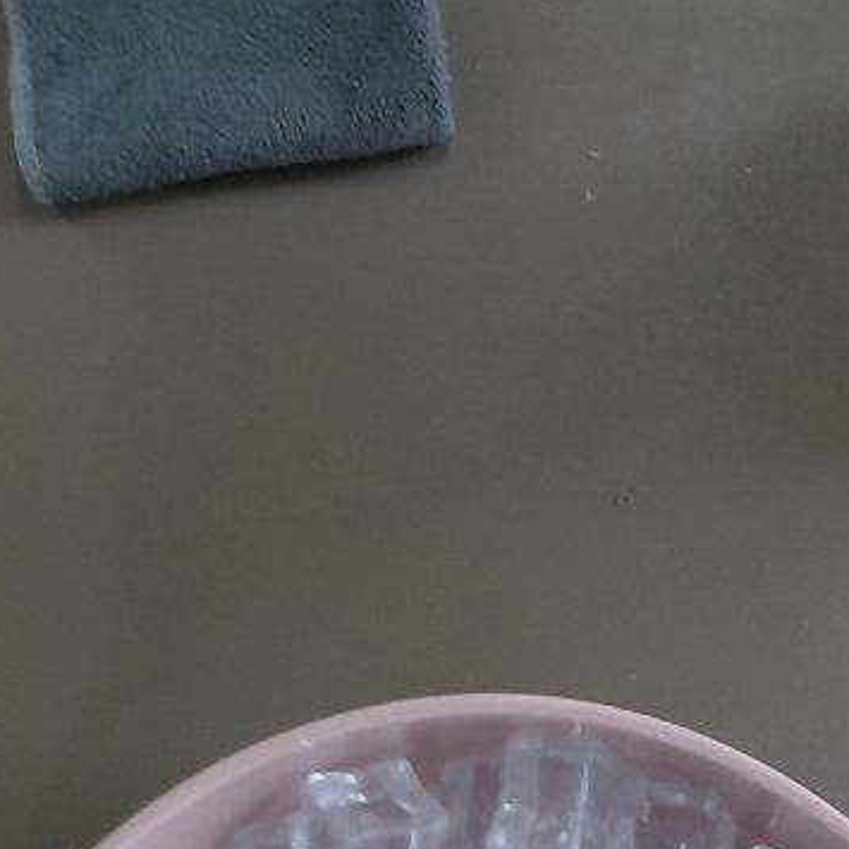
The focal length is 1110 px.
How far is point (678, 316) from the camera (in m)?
0.309
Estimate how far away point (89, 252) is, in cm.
31.7
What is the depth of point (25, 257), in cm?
31.7
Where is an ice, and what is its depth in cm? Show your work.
Pixel: (572, 799)
Endpoints: (501, 797), (636, 818)
Size in the image = √((636 − 501)² + (818 − 797)²) = 137 px
True size ≈ 2.5 cm
Depth = focal length × true size ÷ size in the image = 1110 × 2.5 ÷ 137 = 20.3 cm
